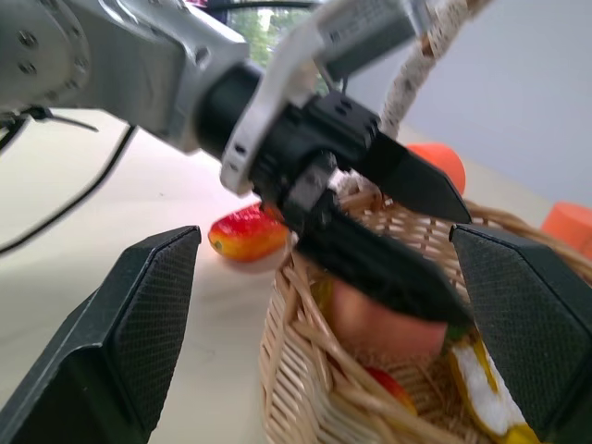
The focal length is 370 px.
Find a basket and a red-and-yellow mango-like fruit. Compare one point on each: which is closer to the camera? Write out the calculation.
Basket: at (321, 398), depth ≈ 13.3 cm
Red-and-yellow mango-like fruit: at (245, 236), depth ≈ 29.7 cm
Comparison: 13.3 < 29.7
Closer to the camera: basket
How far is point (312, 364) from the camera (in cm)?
13.8
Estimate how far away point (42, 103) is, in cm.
15.2
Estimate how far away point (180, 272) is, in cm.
8.7
